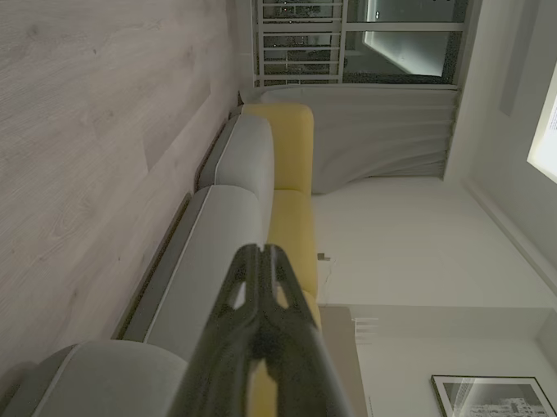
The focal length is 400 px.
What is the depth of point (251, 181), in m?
2.01
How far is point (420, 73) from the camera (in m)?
3.97
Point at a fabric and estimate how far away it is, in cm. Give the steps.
Location: (384, 125)
Opposite edges: (351, 85), (354, 179)
Apparent span = sqrt((354 - 351)^2 + (179 - 85)^2) = 94 px
Real span ≈ 89.4 cm
Distance = focal length * real span / apparent span = 400 * 89.4 / 94 = 380.4 cm
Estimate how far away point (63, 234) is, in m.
0.89
